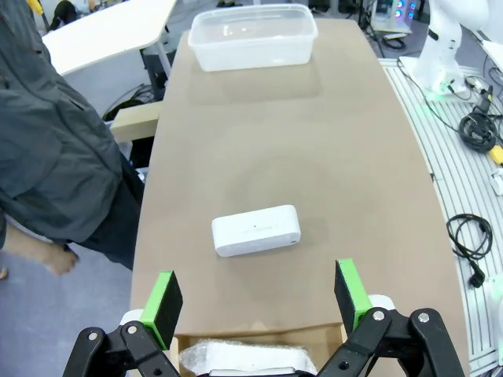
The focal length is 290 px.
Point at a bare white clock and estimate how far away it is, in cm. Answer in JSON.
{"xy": [257, 229], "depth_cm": 42.6}
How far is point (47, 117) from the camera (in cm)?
45.4
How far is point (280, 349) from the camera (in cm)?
33.4
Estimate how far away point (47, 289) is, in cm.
136.8
